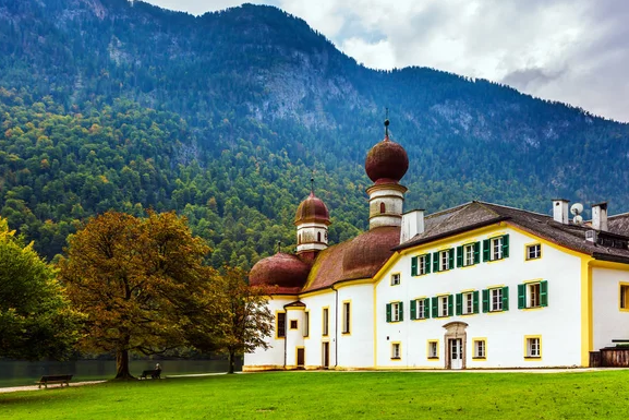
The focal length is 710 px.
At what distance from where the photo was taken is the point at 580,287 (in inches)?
1153

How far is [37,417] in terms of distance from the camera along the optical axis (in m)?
19.8

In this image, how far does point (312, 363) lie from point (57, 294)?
2847 centimetres

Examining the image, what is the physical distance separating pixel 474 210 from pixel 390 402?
68.3 feet

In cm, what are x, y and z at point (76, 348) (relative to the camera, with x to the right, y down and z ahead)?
(-1247, 726, 3701)

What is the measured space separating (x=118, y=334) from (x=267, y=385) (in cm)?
1067

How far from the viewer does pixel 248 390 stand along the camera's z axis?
2628 centimetres

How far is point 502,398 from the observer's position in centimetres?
1749

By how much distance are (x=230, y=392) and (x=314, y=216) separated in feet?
125

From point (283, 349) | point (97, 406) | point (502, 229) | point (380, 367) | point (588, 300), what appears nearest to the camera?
point (97, 406)

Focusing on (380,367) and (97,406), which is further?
(380,367)

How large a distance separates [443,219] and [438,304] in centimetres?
552

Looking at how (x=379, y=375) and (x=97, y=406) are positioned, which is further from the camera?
(x=379, y=375)

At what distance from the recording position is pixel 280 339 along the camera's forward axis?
55.9 meters

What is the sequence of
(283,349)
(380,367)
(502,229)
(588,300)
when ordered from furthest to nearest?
1. (283,349)
2. (380,367)
3. (502,229)
4. (588,300)

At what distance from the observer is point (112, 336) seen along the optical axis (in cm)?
3540

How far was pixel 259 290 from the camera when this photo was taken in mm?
49649

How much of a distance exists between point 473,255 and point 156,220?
55.1 feet

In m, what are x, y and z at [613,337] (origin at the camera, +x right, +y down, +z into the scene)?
(12.39, 5.29, 29.38)

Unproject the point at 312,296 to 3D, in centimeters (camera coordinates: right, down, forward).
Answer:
(-17, 657, 5392)

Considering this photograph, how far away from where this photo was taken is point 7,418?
65.6ft

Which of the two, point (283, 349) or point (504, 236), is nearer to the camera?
point (504, 236)

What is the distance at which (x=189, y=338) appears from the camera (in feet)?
121
